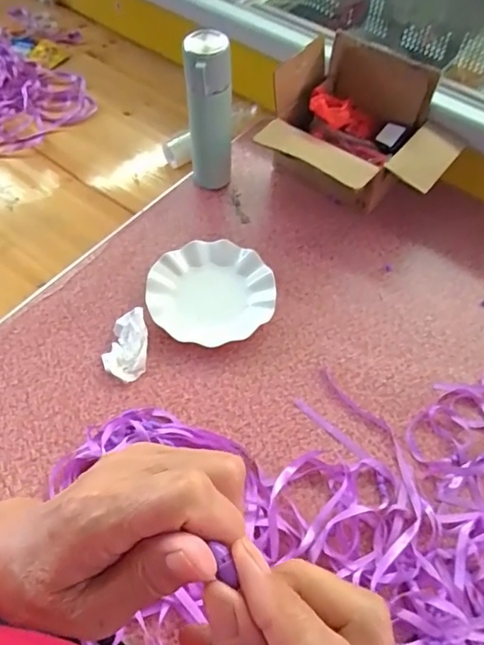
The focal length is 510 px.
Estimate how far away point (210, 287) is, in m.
0.74
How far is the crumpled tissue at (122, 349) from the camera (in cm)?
70.1
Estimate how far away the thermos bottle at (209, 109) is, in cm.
79.9
